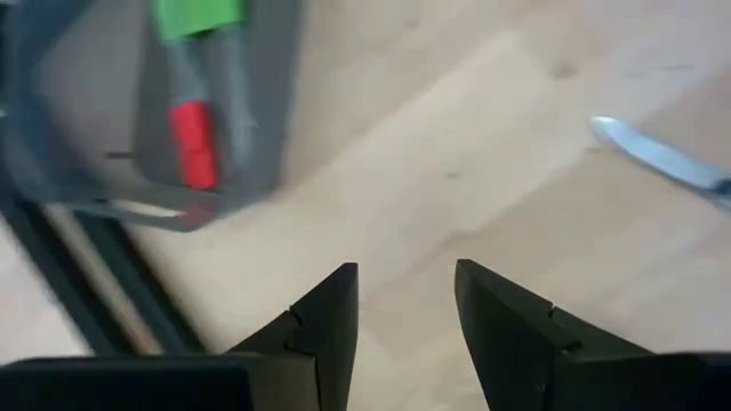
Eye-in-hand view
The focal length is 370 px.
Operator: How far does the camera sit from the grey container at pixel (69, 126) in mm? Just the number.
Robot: 286
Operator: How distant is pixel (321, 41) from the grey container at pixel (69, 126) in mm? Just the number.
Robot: 212
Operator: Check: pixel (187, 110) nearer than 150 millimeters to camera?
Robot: no
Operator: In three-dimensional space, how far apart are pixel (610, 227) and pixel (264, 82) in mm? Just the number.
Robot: 245
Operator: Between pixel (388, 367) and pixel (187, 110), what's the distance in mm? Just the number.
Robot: 227
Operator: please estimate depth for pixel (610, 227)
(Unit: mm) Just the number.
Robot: 227
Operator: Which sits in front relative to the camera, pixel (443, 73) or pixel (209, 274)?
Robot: pixel (443, 73)
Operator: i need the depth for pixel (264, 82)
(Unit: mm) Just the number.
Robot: 255
